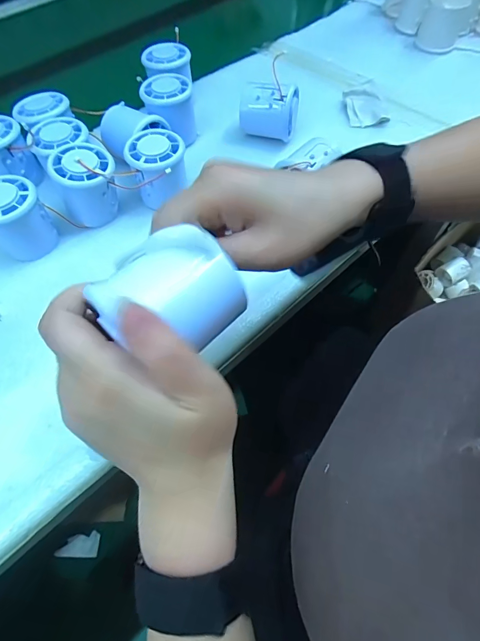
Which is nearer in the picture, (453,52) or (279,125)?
(279,125)

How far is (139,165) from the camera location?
326 millimetres

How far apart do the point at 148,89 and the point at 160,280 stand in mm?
323

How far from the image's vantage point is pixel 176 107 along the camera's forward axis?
38.0 cm

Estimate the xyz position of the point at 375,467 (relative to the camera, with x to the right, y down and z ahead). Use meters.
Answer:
(0.059, 0.064, 0.156)

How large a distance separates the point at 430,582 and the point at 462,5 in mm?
688

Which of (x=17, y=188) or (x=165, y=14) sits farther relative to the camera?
(x=165, y=14)

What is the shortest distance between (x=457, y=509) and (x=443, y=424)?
3.6 centimetres

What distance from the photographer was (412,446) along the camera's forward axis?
15.3cm

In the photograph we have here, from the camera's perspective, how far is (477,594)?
4.17 inches

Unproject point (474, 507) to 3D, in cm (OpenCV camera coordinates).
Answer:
(7.7, 6.2, 11.9)

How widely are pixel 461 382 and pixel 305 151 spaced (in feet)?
0.848

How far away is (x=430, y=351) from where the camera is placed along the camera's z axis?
18.1 cm

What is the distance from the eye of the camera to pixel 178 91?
0.379m

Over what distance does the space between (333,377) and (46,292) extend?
15.07 inches

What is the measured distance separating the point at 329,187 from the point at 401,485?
5.62 inches

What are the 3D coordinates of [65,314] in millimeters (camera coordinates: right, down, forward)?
(-72, -2, 148)

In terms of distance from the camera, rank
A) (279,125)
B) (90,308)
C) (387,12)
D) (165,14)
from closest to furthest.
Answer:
1. (90,308)
2. (279,125)
3. (387,12)
4. (165,14)

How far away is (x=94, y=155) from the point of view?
32.8 cm

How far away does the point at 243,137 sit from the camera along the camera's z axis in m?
0.426

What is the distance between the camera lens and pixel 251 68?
508 millimetres

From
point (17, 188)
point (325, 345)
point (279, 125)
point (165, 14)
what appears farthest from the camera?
point (165, 14)
